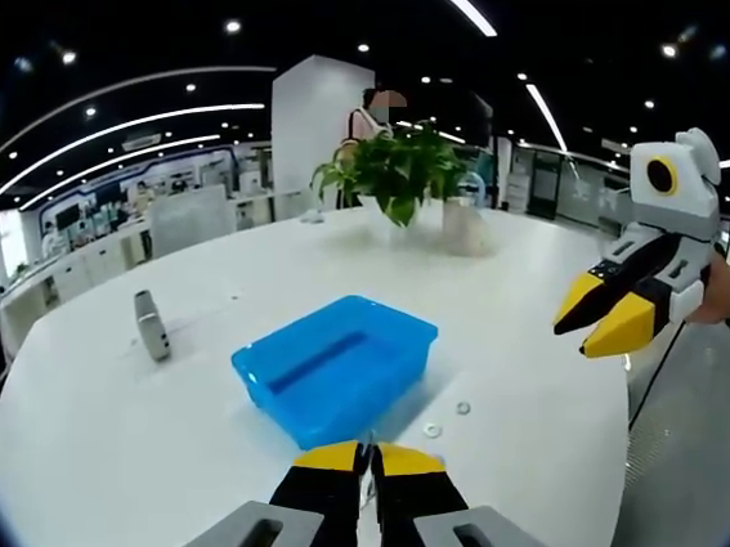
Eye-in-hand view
1. Depth ordering question: the surface at (358, 344) in front of the surface at (372, 388) relative to the camera?
(A) Yes (B) No
B
2. 10 cm: is the surface at (277, 385) farther than that from the camera?
(A) Yes (B) No
A
3. What's the spatial distance between the surface at (277, 385) and the surface at (372, 388)?
(A) 5.1 cm (B) 11.3 cm (C) 16.8 cm (D) 7.5 cm
B
4. What's the camera depth reading for the surface at (420, 457)?
(A) 8.0 cm (B) 13.9 cm
A
